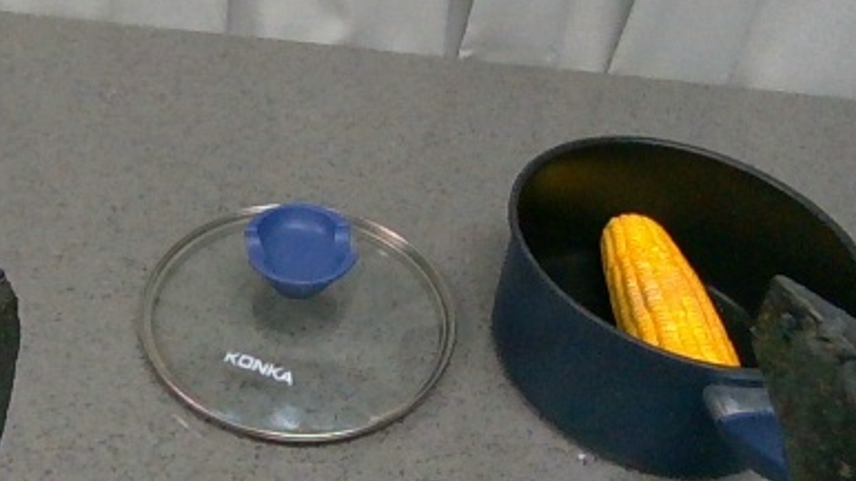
- Let me know the depth of the corn. Roughly is fine.
- 42 cm.
- How wide is the lid near (296,322) from the gripper's point of view? Roughly is fine.
- 17 cm.
